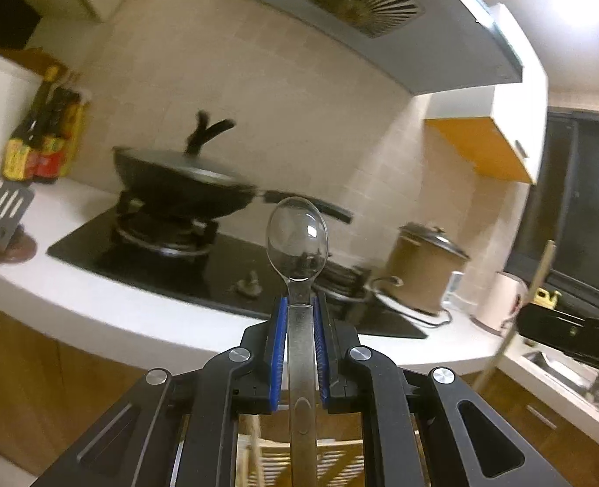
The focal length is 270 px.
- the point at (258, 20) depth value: 0.640 meters.
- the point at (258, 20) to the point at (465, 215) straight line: 1.284 meters.
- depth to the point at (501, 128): 0.682 meters.
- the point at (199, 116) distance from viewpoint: 0.370 meters.
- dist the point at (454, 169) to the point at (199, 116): 1.155 meters.
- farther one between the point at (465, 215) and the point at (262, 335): The point at (465, 215).
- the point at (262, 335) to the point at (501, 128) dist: 1.029 meters.
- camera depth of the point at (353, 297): 0.609 meters.
